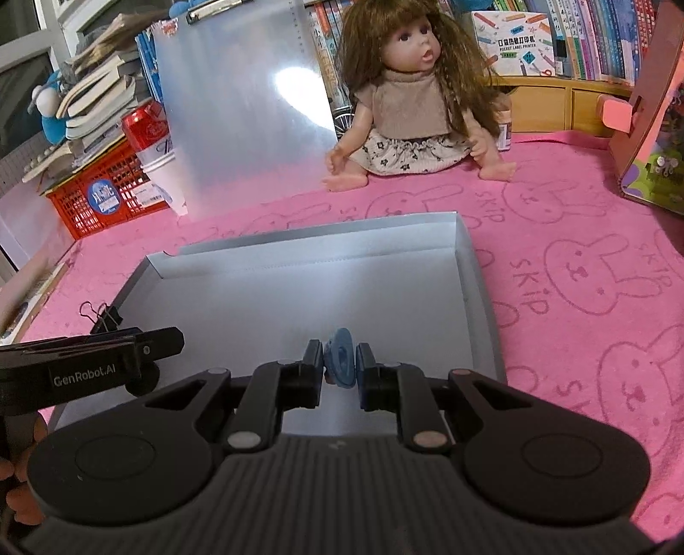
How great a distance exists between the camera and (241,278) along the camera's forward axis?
266 mm

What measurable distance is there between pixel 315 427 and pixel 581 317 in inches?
7.09

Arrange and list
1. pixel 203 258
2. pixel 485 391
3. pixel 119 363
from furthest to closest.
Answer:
pixel 203 258 > pixel 119 363 > pixel 485 391

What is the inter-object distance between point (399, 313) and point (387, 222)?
0.069 m

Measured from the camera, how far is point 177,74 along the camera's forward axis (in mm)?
341

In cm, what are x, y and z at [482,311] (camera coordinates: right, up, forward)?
(7.6, -2.0, 15.5)

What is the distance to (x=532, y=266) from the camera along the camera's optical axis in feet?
0.676

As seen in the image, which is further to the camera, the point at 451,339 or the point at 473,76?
the point at 473,76

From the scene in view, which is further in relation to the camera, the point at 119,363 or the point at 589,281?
the point at 589,281

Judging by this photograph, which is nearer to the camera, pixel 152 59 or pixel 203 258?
pixel 203 258

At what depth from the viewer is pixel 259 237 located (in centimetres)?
25.9

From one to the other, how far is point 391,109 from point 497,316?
25.7 cm

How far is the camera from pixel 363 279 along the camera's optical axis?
0.757ft

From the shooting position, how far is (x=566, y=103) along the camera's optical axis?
31.5 cm

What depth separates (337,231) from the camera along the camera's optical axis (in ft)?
0.795

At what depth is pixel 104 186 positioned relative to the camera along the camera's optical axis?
475mm

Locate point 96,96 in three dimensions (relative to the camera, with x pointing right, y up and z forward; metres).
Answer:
(-0.388, 0.282, 0.341)

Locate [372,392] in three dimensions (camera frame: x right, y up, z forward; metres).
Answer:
(0.011, -0.036, 0.090)

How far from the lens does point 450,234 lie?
0.225 metres

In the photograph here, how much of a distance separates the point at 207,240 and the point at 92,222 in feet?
1.395

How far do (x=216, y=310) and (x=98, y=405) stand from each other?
0.457ft

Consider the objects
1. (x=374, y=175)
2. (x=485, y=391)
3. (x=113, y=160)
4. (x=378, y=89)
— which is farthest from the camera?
(x=113, y=160)

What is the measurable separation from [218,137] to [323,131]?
0.141 meters
